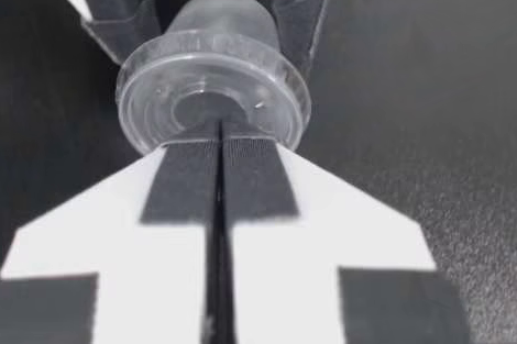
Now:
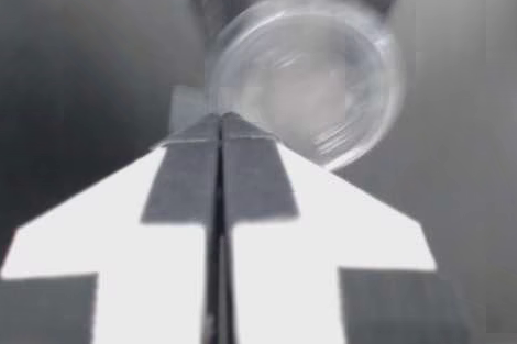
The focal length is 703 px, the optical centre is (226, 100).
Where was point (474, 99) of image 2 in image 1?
out of view
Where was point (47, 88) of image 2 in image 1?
out of view
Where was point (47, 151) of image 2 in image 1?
[10, 50]
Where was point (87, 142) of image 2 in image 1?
[57, 25]
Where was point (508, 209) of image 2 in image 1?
out of view
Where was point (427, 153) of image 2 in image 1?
out of view
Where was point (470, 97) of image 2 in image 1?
out of view
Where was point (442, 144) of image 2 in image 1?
out of view
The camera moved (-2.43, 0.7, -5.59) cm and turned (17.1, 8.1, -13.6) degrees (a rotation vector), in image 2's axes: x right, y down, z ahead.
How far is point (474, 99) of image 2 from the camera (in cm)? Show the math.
Same point in image 1: out of view, so can't triangulate
Depth ≈ 32.2 cm
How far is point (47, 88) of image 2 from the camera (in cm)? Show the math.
Same point in image 1: out of view, so can't triangulate
Depth ≈ 23.6 cm
